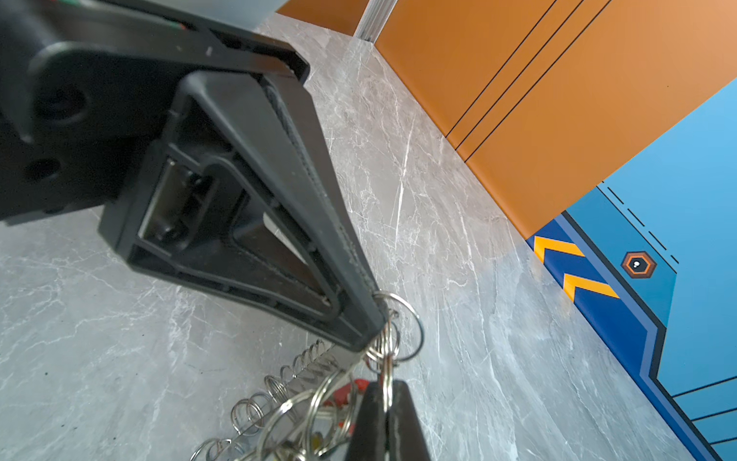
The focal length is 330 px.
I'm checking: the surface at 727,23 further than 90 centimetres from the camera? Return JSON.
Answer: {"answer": false}
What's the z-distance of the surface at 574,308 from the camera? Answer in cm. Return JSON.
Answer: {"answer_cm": 55.9}
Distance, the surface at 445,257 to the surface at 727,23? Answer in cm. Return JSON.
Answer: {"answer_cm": 48.9}
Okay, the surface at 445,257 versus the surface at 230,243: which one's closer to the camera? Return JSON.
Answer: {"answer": "surface at 230,243"}
